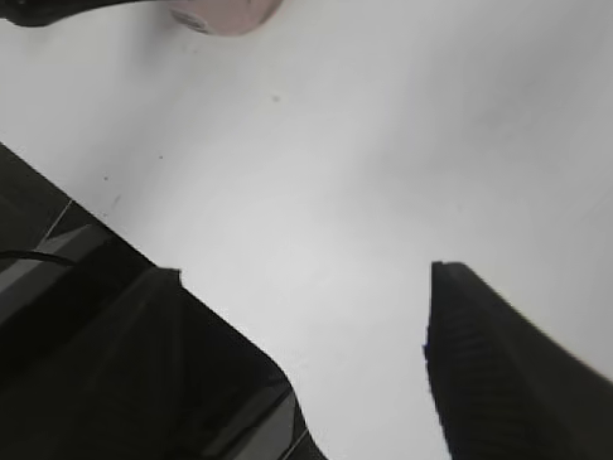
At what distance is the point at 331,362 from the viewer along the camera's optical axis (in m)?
0.354

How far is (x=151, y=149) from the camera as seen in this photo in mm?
361

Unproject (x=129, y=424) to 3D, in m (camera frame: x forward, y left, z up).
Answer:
(0.093, 0.026, -0.028)

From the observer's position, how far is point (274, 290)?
0.356 meters

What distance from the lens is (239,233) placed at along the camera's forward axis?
0.356 meters

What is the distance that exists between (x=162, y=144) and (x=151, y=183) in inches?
0.94

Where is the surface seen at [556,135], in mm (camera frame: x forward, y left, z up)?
(317, -129, 49)

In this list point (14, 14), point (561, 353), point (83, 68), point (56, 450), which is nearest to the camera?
point (56, 450)

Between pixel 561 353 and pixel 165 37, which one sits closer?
pixel 561 353

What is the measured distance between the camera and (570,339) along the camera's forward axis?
328 mm

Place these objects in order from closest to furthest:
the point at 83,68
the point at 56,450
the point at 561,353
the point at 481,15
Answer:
the point at 56,450
the point at 561,353
the point at 481,15
the point at 83,68

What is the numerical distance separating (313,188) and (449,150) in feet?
0.253

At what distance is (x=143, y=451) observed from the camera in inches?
3.94

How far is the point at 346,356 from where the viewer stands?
35.2 centimetres

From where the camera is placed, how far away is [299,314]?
13.97 inches

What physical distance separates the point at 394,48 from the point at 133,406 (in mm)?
274

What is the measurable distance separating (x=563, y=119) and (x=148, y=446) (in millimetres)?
280

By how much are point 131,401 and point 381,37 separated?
0.905ft

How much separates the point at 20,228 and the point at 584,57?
121.3cm

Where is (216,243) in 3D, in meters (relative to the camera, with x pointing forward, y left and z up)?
(0.360, 0.052, -0.008)

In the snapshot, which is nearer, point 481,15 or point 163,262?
point 481,15

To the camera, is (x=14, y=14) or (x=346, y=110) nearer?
(x=14, y=14)

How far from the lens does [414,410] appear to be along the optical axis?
0.348 m
